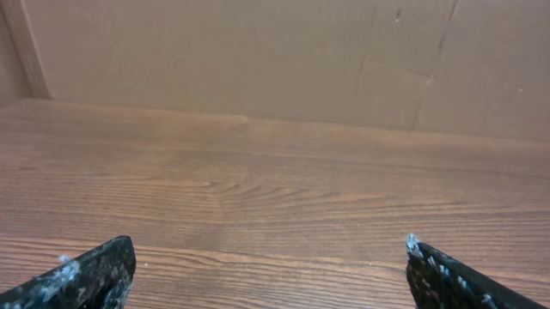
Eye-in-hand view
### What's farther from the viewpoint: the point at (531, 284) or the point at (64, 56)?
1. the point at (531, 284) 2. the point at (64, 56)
2

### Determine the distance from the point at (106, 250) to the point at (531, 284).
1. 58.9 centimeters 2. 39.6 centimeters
2

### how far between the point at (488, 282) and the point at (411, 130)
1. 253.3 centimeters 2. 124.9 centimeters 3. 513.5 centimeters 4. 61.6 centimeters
4

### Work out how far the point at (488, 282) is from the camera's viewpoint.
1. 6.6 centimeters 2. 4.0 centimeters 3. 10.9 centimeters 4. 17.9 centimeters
1

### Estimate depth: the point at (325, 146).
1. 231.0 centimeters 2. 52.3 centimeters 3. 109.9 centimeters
2

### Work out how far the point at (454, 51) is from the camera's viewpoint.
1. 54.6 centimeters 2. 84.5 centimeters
1

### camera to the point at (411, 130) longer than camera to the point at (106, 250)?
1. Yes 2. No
1

